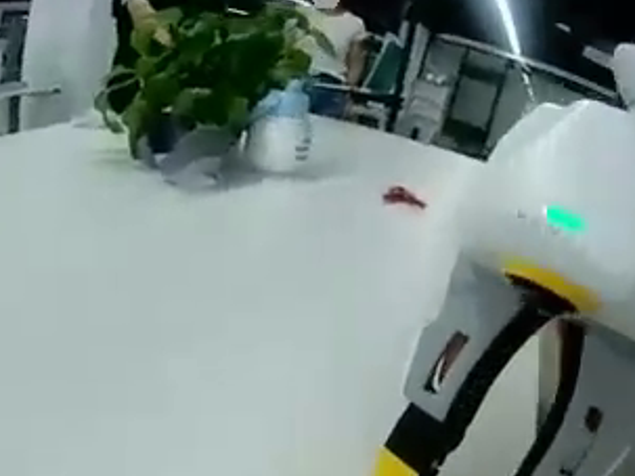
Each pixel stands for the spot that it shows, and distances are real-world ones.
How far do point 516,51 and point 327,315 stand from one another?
207.14 inches

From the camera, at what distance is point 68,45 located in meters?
2.55

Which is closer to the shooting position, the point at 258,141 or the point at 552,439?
the point at 552,439

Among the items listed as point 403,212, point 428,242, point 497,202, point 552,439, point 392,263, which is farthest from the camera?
point 403,212

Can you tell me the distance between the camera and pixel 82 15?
8.059 feet

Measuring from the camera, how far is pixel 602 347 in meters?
0.13

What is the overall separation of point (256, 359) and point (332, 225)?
289mm

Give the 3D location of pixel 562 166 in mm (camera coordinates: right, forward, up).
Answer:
(55, 90, 19)

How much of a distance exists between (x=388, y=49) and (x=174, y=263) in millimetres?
1782

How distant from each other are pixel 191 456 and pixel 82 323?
14.8 centimetres

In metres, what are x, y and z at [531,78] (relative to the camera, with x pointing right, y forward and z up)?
(2.502, 4.721, 2.078)

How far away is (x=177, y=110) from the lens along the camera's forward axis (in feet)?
2.13

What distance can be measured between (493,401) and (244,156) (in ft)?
1.96

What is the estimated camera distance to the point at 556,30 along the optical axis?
4099mm

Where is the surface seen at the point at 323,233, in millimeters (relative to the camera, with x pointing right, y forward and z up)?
(7, 527, 5)

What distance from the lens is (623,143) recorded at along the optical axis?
84 mm

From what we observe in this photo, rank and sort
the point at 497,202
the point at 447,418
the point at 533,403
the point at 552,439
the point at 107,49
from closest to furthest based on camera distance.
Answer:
1. the point at 497,202
2. the point at 552,439
3. the point at 447,418
4. the point at 533,403
5. the point at 107,49

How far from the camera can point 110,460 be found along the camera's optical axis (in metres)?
0.19

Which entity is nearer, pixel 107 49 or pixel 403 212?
pixel 403 212

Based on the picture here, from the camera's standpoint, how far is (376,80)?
76.67 inches

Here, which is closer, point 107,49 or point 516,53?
point 107,49

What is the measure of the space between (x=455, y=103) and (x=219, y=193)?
17.342ft

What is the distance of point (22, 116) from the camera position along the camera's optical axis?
8.859ft
